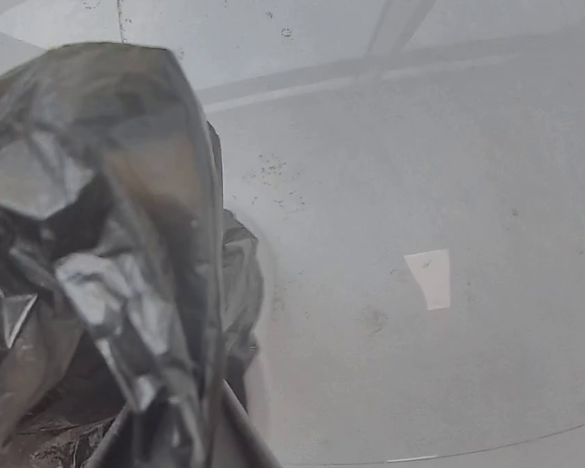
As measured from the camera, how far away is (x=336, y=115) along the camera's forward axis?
369 millimetres

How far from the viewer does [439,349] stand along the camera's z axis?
0.408m

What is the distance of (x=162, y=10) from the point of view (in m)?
0.354

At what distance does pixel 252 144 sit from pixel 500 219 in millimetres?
280

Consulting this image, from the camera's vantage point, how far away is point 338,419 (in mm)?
433

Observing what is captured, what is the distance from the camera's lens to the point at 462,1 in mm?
335

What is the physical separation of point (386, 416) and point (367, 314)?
0.139 meters

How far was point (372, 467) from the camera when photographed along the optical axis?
1.452ft

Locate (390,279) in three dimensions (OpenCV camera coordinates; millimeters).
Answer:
(107, 50, 398)

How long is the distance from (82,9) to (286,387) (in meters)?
0.555

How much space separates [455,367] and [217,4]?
1.628 ft

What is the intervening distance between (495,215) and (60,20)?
587 millimetres

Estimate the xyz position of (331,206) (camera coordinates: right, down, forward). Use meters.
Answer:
(0.042, -0.028, 0.388)

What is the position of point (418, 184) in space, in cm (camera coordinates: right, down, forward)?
(13.3, -4.9, 37.7)

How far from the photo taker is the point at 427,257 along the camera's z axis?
390 mm

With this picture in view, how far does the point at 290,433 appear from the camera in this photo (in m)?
0.442

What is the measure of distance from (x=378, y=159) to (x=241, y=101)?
0.157 meters

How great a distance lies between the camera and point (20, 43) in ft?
1.203
